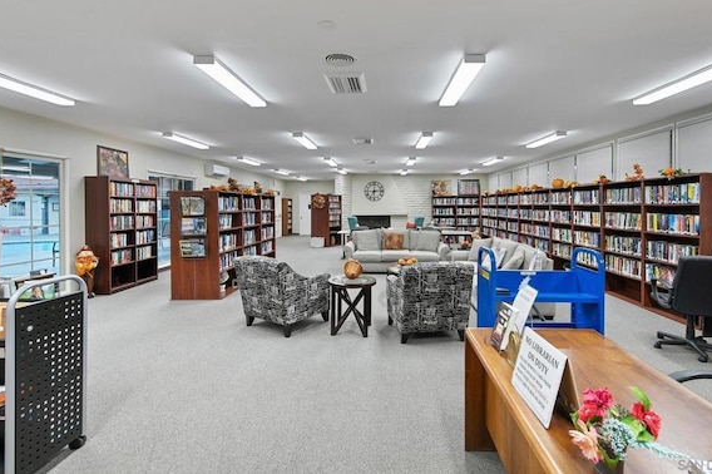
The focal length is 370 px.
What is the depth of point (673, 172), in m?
4.713
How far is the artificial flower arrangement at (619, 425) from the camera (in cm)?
89.3
